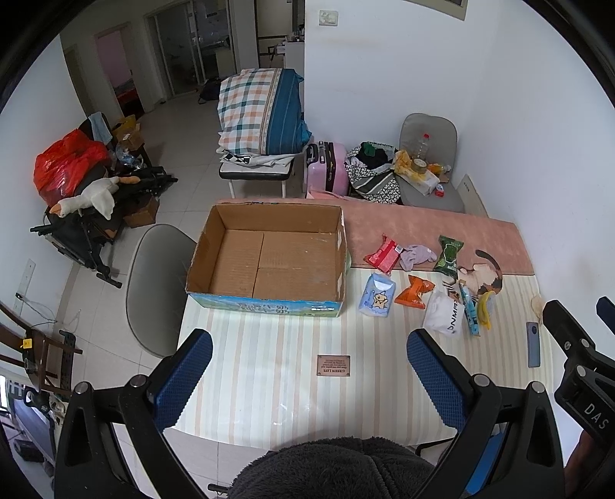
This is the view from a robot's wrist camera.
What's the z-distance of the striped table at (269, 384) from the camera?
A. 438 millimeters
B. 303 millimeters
A
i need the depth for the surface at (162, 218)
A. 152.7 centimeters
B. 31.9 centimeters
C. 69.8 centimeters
A
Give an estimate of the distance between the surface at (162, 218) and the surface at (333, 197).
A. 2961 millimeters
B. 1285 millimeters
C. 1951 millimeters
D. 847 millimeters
B
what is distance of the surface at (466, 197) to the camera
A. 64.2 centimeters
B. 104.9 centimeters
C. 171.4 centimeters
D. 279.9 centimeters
B
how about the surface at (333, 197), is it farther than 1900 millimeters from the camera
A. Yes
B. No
B
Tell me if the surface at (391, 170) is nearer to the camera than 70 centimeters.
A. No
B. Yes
A
